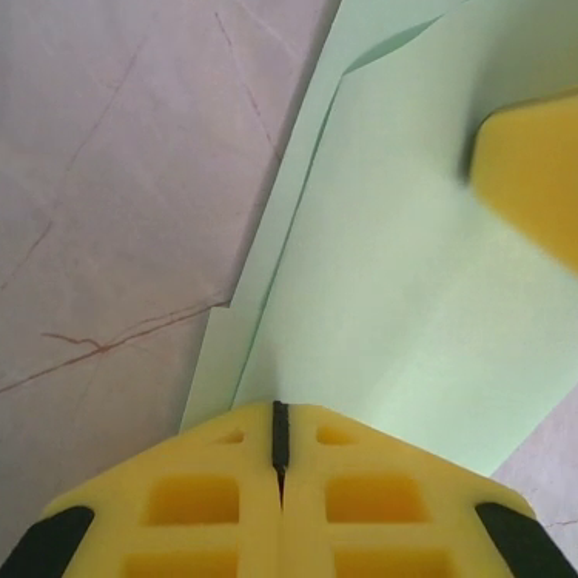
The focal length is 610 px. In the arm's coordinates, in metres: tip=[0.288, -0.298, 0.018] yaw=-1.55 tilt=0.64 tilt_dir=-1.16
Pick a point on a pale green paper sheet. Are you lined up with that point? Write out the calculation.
Pale green paper sheet: at (416, 319)
Where the gripper would land if lowered straight down: (270, 430)
Error right in the picture: about 0.030 m
Error up in the picture: about 0.011 m
Picture right, in the arm's axes = (cos(yaw), sin(yaw)) = (cos(-1.55), sin(-1.55)) = (0.021, -1.000)
Picture up, in the arm's axes = (-sin(yaw), cos(yaw)) = (1.000, 0.021)
Move = error right * picture right + error up * picture up = 0.030 * (0.021, -1.000) + 0.011 * (1.000, 0.021) = (0.012, -0.030) m
Goal = tip + move = (0.288, -0.298) + (0.012, -0.030) = (0.300, -0.328) m
Distance to move = sqrt(0.012^2 + (-0.030)^2) = 0.032 m
Lined up (within 0.02 m)? 0.032 >= 0.02, so no
